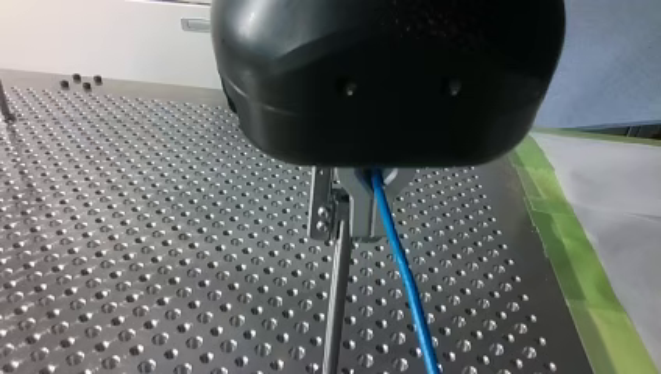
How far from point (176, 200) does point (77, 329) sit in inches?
5.88

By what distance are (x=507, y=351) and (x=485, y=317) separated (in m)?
0.028

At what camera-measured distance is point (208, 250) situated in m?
0.351

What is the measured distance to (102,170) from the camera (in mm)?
440

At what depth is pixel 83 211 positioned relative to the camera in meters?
0.382

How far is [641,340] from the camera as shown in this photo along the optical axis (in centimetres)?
30.9

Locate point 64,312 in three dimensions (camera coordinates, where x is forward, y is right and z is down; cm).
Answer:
(28.9, -16.5, 6.7)

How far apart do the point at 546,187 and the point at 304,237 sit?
0.262 m

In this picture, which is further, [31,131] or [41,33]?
[41,33]

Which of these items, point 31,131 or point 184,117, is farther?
point 184,117

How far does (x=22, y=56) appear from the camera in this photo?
3.613 ft

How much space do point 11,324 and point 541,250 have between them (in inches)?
14.70

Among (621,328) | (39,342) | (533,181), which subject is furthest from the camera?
(533,181)

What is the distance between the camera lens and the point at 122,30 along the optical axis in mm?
1067

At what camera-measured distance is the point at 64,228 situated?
360mm

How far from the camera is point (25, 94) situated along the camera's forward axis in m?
0.583

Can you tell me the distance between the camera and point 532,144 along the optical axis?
1.893 ft

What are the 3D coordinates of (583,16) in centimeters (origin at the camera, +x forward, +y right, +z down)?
(69.3, 36.2, -27.1)

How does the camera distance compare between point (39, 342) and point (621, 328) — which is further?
point (621, 328)

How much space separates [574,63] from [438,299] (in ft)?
1.801

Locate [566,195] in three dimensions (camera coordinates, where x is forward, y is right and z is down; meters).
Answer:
(0.470, 0.228, -0.006)

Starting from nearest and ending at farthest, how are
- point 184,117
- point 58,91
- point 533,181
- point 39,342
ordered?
point 39,342 < point 533,181 < point 184,117 < point 58,91

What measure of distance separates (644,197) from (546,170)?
0.098 m
